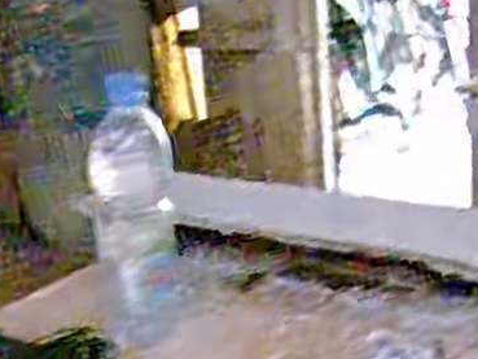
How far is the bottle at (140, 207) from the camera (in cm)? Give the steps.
Edges: (124, 70), (140, 345)
Physical size ≈ 24.1 cm
Size in pixels = sqrt((140 - 124)^2 + (345 - 70)^2) = 275 px
Focal length ≈ 980 px
Distance from the camera = focal length * physical size / size in pixels = 980 * 24.1 / 275 = 85.9 cm
